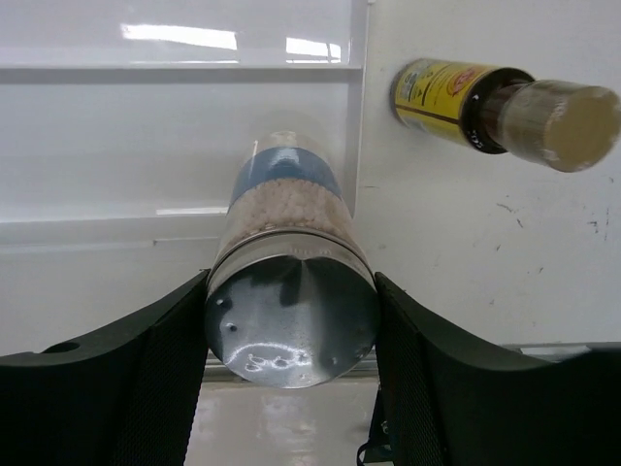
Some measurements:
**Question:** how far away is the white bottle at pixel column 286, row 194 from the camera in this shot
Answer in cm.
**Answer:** 14.0 centimetres

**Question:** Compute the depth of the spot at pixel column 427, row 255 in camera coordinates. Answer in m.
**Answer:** 0.315 metres

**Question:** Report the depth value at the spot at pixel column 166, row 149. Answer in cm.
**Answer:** 25.4 centimetres

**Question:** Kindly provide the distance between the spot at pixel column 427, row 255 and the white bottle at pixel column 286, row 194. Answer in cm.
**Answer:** 20.6 centimetres

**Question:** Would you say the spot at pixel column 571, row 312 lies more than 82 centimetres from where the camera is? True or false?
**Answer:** false

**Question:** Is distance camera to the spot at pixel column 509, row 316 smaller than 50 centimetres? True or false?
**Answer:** true

